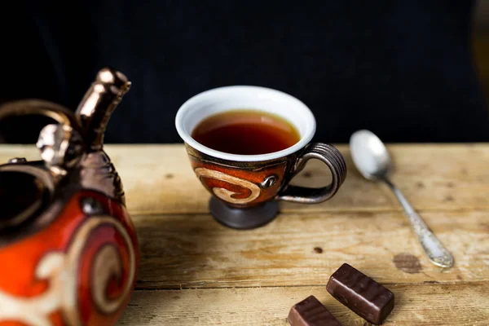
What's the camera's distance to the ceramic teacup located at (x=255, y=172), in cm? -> around 40.7 cm
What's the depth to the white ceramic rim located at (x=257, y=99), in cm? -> around 46.9 cm
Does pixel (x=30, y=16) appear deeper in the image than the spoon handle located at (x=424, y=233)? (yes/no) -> yes
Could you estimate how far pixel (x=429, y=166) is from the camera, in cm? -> around 52.3 cm
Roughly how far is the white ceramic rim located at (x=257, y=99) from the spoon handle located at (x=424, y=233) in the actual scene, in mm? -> around 149 mm
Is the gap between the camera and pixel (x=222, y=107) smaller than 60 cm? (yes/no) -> yes
